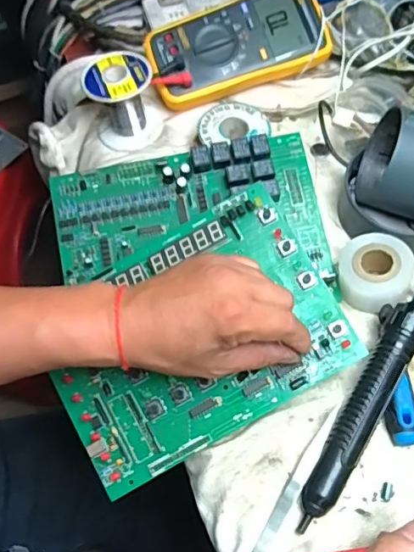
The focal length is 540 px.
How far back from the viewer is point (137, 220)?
47.4 cm

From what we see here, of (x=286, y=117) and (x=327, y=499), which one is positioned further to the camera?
(x=286, y=117)

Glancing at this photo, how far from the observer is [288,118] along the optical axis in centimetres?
56.5

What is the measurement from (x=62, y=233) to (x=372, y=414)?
293 mm

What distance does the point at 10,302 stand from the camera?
0.356 m

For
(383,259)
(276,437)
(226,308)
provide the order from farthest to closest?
1. (383,259)
2. (276,437)
3. (226,308)

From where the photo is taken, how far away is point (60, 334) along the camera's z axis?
0.350 m

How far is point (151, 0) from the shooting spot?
2.120 ft

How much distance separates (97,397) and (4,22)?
0.763 meters

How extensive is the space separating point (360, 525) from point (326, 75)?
0.440 meters

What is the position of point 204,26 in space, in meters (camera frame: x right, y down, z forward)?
(-0.003, -0.244, 0.554)

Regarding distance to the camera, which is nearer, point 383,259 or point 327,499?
point 327,499

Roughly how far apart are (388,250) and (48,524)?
1.398 ft

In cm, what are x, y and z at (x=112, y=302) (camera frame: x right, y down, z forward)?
(-6.3, 1.8, 35.9)

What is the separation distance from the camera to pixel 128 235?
0.473 meters

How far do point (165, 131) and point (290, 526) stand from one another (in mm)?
382

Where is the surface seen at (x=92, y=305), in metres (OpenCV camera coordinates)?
(-0.075, 0.020, 0.357)

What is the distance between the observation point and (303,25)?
21.99 inches

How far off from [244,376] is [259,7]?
38.0 cm

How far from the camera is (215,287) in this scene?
34.4 cm

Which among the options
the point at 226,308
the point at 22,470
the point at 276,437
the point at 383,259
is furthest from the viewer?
the point at 22,470

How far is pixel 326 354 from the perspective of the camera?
15.69 inches

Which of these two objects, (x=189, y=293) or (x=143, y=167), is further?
(x=143, y=167)
